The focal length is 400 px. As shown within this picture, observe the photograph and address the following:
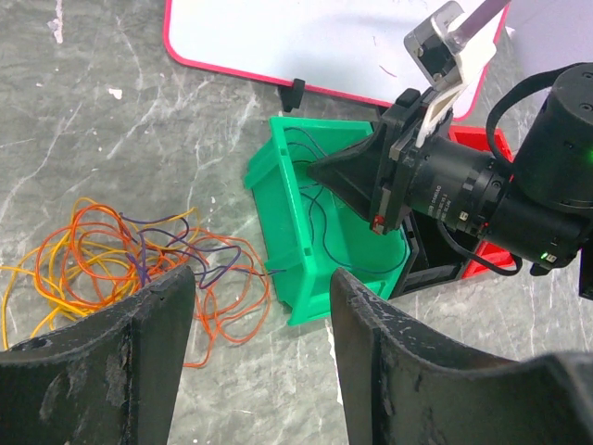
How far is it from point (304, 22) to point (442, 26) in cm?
24.0

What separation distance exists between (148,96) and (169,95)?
0.021m

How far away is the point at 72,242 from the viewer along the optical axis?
30.8cm

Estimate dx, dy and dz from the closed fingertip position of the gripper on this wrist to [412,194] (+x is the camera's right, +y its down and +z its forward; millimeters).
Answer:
(97, -39, 144)

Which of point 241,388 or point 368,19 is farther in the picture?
point 368,19

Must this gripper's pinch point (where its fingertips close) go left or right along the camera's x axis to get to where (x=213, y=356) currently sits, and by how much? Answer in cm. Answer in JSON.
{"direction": "left", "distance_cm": 5.9}

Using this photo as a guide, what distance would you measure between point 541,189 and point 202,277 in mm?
265

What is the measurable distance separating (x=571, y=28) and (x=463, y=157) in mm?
748

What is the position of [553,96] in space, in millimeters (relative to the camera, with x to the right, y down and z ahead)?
(130, -64, 207)

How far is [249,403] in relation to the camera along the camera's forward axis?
34.6 centimetres

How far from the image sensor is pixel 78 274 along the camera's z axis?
0.307m

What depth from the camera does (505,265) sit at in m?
0.537

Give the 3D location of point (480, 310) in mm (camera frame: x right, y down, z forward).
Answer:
(241, 115, 534)

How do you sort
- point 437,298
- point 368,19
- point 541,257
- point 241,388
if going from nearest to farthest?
1. point 541,257
2. point 241,388
3. point 368,19
4. point 437,298

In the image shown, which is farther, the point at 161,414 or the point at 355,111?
the point at 355,111

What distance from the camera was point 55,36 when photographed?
35.6 cm

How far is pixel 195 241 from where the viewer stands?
36.6cm

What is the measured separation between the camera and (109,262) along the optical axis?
1.057 feet

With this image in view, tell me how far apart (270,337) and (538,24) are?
2.876 ft

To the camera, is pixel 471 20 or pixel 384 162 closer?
pixel 471 20

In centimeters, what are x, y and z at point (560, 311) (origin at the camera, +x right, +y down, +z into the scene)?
(40.3, 13.6, 62.5)

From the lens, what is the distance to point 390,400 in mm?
72

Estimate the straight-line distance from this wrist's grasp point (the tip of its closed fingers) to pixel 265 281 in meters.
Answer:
0.244

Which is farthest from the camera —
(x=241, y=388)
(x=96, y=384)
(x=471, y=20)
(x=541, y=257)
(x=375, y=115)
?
(x=375, y=115)

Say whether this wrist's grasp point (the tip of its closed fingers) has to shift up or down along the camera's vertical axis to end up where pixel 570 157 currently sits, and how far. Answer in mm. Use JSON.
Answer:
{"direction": "up", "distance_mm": 52}

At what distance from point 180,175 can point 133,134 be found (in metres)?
0.056

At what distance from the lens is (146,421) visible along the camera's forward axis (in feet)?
0.308
